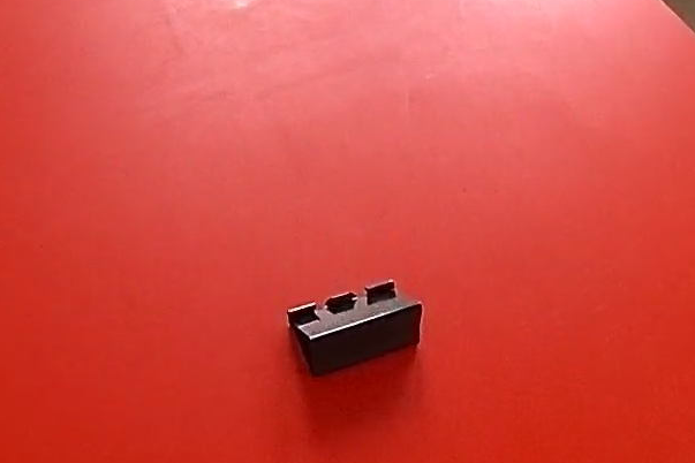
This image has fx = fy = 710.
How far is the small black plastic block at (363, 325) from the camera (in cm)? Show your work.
Real span ~ 4.4 cm
Opposite edges: (296, 345), (422, 308)
Apparent span = sqrt((422 - 296)**2 + (345 - 308)**2) = 131 px
Distance = focal length * real span / apparent span = 710 * 4.4 / 131 = 23.8 cm
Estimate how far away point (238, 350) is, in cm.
23.8
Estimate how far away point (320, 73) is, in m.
0.319
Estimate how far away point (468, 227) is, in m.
0.281
